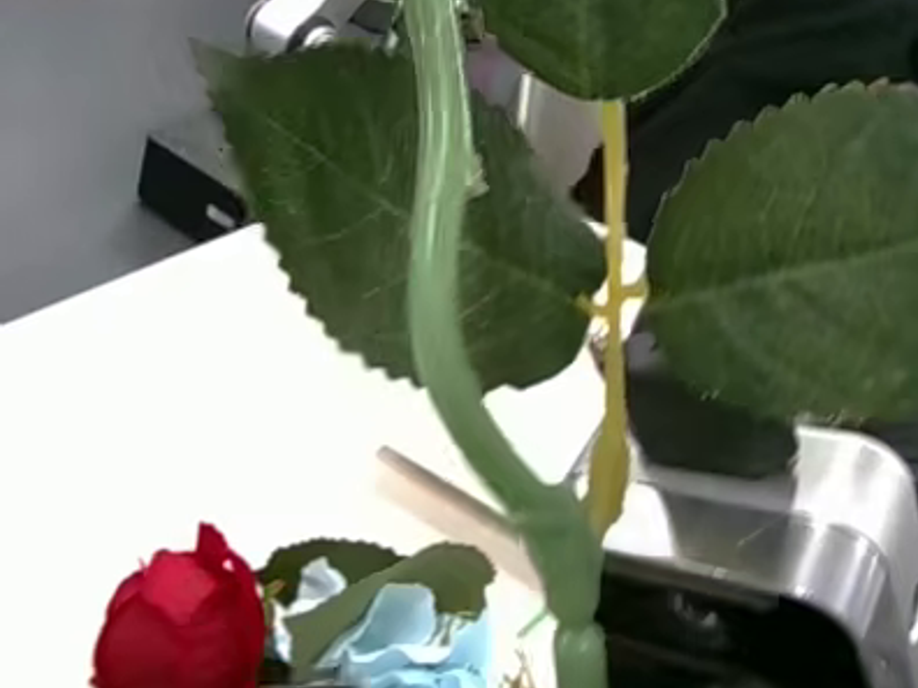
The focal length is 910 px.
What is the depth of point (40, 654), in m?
0.40
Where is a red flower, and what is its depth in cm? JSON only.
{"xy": [175, 647], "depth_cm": 35.8}
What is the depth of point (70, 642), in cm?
40.5
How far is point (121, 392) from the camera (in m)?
0.56
